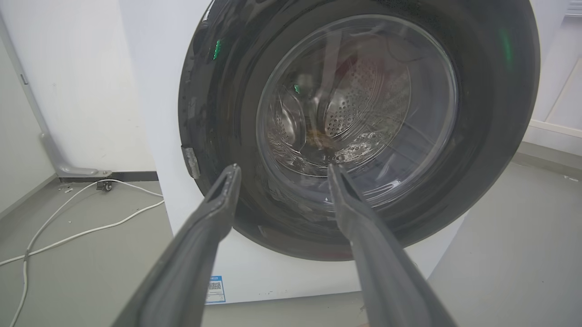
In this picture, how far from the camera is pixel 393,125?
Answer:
0.397 m
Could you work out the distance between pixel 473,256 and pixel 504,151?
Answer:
0.569 m
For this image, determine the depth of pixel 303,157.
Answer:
0.407 m
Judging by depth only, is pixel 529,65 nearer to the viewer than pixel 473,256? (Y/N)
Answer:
Y
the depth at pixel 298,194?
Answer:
0.389 m
